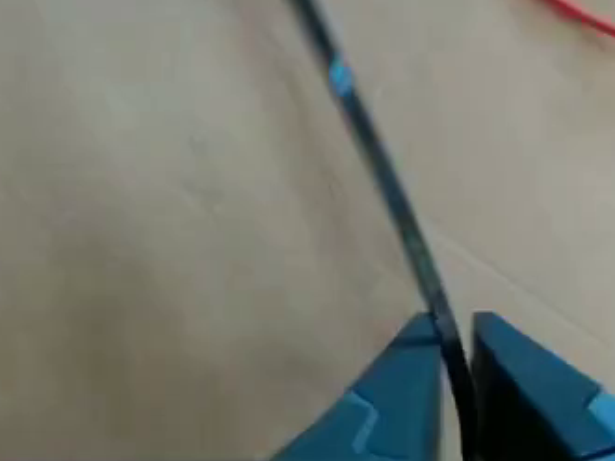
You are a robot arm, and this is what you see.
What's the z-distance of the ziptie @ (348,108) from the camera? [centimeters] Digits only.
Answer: 11.9
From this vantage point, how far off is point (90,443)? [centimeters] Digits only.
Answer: 10.7
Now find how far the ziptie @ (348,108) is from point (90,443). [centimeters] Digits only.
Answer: 7.5
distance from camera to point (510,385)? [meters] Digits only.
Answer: 0.074
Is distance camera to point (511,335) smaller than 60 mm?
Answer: No
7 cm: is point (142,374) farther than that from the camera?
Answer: Yes
